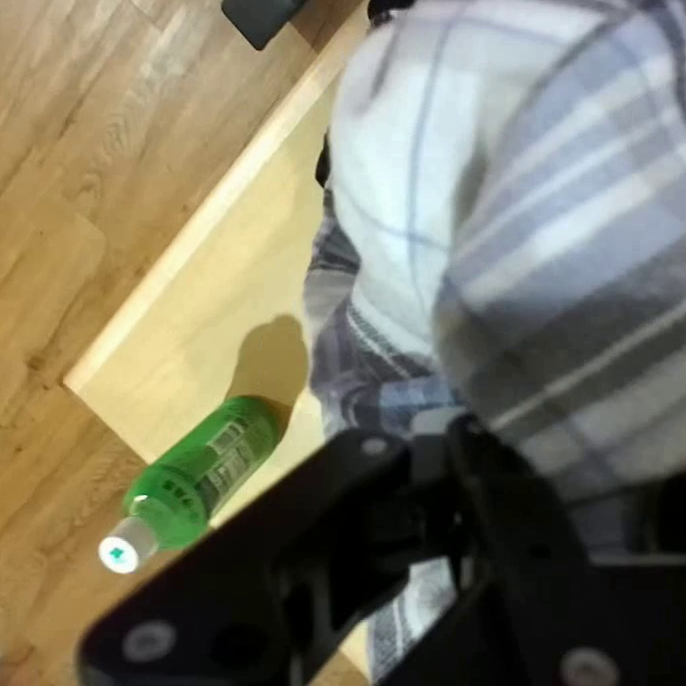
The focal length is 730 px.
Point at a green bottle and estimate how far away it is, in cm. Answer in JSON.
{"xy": [187, 484], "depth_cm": 55.6}
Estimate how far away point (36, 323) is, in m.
1.300
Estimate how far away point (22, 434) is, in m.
1.388
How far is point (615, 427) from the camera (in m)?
0.116
